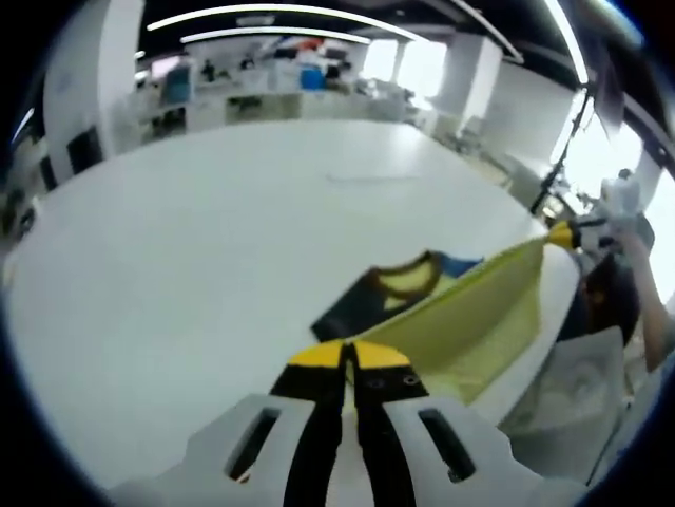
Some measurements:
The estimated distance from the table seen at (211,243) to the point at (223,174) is 24.6 cm.
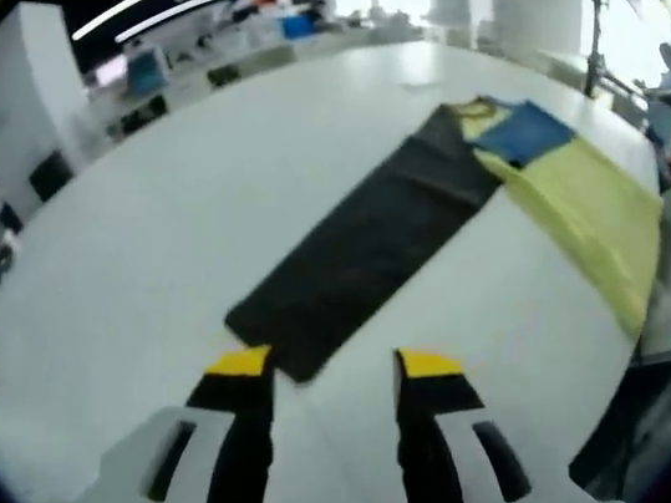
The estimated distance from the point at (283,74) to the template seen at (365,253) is 78.7 cm.
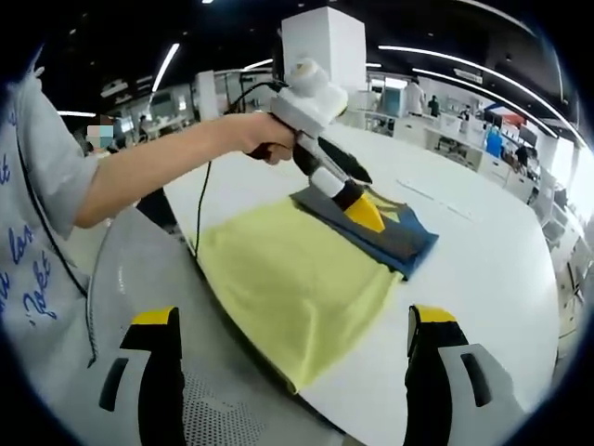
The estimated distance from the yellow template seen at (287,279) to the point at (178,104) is 653.1 cm.
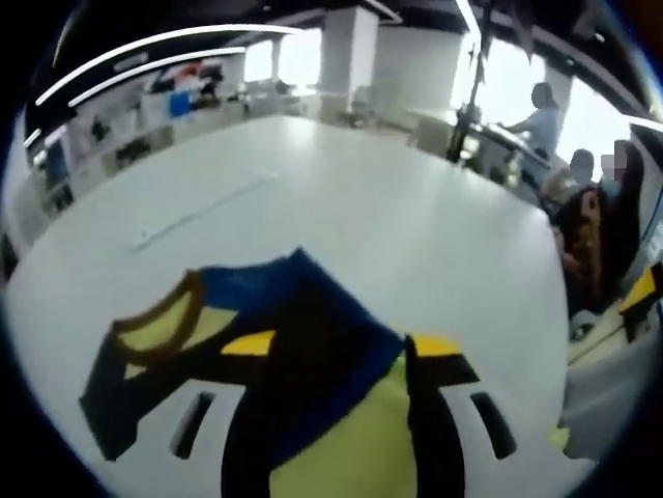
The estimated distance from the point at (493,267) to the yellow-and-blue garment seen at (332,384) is 25.9 cm.
